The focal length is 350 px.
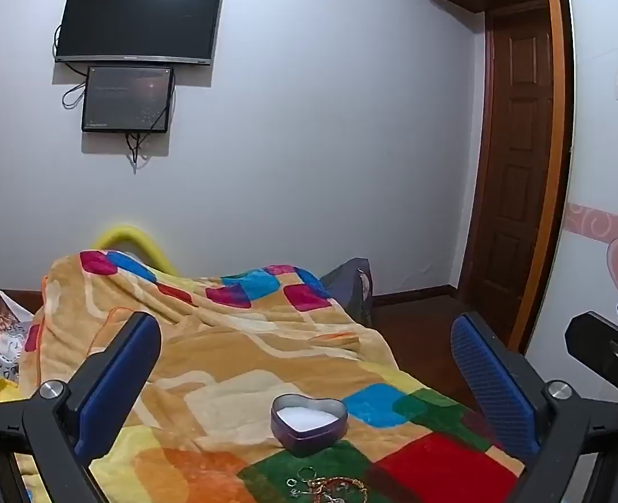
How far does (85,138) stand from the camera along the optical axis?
1.254 metres

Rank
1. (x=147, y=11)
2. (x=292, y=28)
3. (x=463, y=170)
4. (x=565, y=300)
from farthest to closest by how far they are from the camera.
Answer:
(x=463, y=170), (x=292, y=28), (x=147, y=11), (x=565, y=300)

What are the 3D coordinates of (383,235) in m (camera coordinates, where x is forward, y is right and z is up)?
(2.024, 0.436, 0.092)

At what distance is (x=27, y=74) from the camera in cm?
103.3

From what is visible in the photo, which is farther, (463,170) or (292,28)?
(463,170)

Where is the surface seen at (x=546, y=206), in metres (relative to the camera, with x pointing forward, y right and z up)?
(1.044, 0.854, 0.139)

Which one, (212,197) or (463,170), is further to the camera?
(463,170)

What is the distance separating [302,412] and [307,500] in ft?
0.491

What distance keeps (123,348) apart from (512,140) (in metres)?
2.254

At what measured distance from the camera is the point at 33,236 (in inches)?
49.77

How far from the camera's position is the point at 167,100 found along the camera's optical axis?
129.1 centimetres

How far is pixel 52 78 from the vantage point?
1.099 m

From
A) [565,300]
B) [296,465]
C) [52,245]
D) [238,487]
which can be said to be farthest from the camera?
[52,245]

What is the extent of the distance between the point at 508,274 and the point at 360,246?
959mm

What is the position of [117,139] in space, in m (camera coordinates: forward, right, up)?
(1.318, -0.843, 0.473)

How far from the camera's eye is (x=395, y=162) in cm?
190.8

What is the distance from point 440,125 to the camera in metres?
1.969

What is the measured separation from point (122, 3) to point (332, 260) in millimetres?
1677

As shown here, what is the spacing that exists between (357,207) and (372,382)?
4.708ft

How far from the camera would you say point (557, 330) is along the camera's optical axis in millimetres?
1055

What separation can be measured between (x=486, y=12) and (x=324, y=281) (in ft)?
6.849

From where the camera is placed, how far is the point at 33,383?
1.577 ft

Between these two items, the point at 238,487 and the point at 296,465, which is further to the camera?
the point at 296,465
